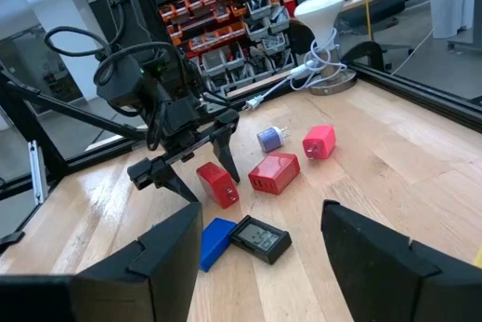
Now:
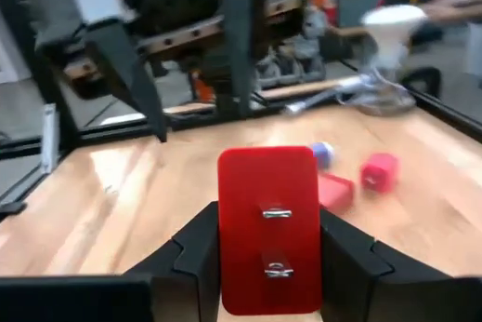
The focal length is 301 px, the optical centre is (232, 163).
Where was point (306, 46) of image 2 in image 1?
[273, 42]
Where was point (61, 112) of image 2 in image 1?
[43, 146]
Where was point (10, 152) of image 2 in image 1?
[5, 191]
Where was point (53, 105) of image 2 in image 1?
[34, 142]
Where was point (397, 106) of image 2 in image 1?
[342, 82]
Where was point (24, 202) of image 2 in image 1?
[23, 231]
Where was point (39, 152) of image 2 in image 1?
[32, 186]
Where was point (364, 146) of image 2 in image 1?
[313, 123]
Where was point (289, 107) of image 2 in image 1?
[248, 102]
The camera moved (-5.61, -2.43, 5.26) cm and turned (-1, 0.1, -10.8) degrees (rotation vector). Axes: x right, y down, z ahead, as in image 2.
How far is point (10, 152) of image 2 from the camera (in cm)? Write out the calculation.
In image 1: (5, 191)
Lens distortion: small
With the camera's turn undone = (5, 191) rotated by (1, -0.1, 10.8) degrees = (3, 143)
Parallax in y = 143 - 152 = -9 px, too small to triangulate
Depth: about 70.1 cm
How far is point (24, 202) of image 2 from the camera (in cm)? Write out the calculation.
In image 1: (23, 231)
Lens distortion: small
With the camera's turn undone = (23, 231) rotated by (1, -0.1, 10.8) degrees = (14, 185)
Parallax in y = 185 - 202 = -17 px
Pixels from centre = 185 - 163 = 22 px
Depth = (focal length * move down - pixels from centre * move ahead) / parallax = (301 * (-2.43) - 22 * 5.26) / (-17) = (-731.43 - 115.72) / (-17) = -847.15 / (-17) = 49.8 cm
